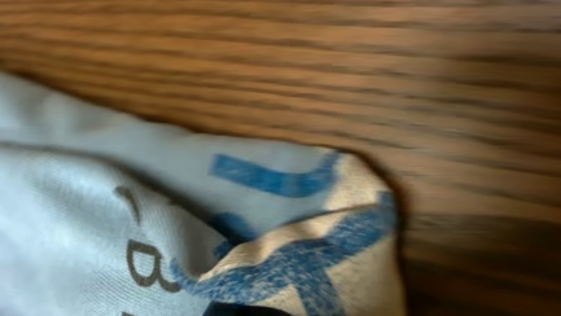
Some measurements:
> How much farther away does the surface at (x=18, y=90) sit than the surface at (x=410, y=157)?
1.6 inches
> What's the camera depth reading for the surface at (x=7, y=166)?
5.0 inches
> Find out if the surface at (x=429, y=141) is farther than 8 inches from the camera
nope
